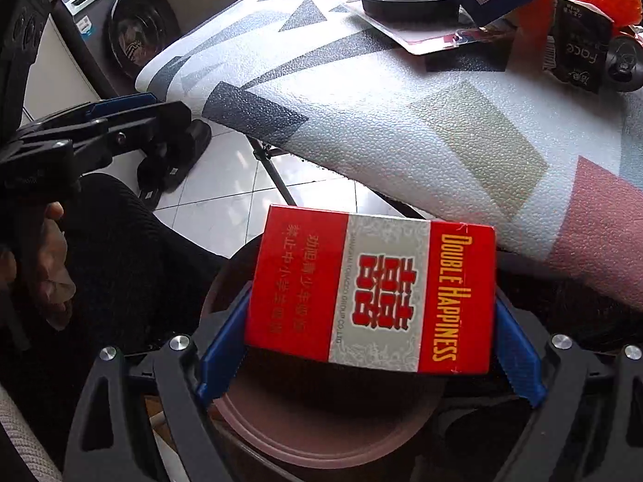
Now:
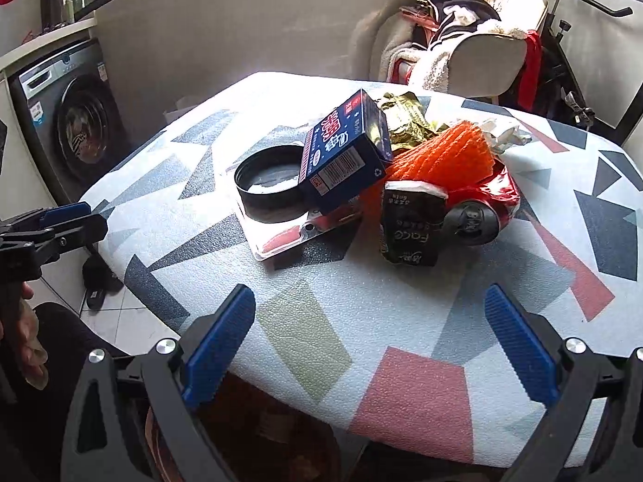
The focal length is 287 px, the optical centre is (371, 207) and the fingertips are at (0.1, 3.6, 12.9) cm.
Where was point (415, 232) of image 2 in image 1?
[585, 49]
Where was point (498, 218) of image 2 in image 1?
out of view
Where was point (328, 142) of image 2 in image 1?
out of view
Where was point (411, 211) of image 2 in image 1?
[583, 26]
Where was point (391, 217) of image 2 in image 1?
[565, 27]
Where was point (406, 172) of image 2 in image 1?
out of view
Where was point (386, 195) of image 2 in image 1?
[559, 4]
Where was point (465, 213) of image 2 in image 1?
[620, 52]
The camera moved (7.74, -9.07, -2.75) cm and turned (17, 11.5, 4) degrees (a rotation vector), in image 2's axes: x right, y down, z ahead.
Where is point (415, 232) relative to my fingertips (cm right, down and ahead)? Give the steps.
Match in image 1: (585, 49)
Lens distortion: too large to triangulate
Estimated depth: about 21.6 cm
Right of the camera = (x - centre x) * depth / focal length = (415 - 371) * 21.6 / 287 = 3.3 cm
Down from the camera = (y - centre y) * depth / focal length = (232 - 207) * 21.6 / 287 = 1.9 cm
From the fingertips = (right, down, depth) - fingertips = (3.3, 1.9, 21.6) - (0.1, 3.6, 12.9) = (3.2, -1.7, 8.7) cm
Between the fingers? no
